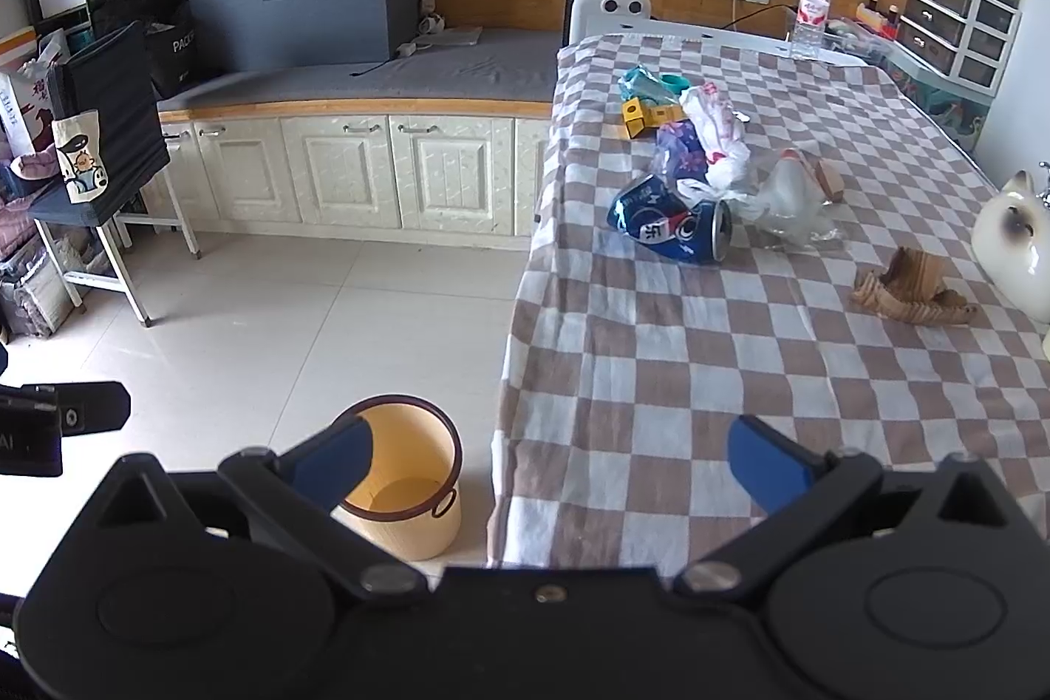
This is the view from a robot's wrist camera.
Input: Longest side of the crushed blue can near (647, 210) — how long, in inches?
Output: ~4.2 in
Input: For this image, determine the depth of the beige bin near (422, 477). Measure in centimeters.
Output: ~105.2 cm
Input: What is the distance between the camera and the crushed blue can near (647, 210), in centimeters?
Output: ~47.3 cm
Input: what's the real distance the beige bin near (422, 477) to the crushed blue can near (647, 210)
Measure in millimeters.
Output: ~816 mm
